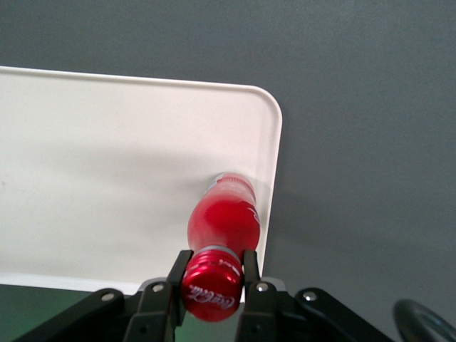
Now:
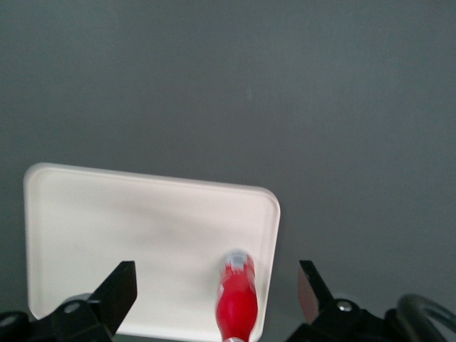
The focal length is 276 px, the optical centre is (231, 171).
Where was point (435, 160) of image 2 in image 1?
out of view
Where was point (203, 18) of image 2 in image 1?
out of view
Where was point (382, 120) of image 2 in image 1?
out of view
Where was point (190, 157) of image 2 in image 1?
[145, 36]
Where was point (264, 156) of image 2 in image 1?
[258, 28]
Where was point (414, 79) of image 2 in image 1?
out of view
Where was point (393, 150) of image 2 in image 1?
out of view
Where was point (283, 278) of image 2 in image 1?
[289, 212]
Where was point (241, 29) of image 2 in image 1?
out of view
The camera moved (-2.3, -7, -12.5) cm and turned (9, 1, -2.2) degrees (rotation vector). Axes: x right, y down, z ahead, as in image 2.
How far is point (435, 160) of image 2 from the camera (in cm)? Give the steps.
Same point in image 1: out of view, so can't triangulate
Estimated depth ≈ 40.1 cm
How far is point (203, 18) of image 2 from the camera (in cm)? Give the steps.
Same point in image 1: out of view, so can't triangulate
Estimated depth ≈ 36.8 cm
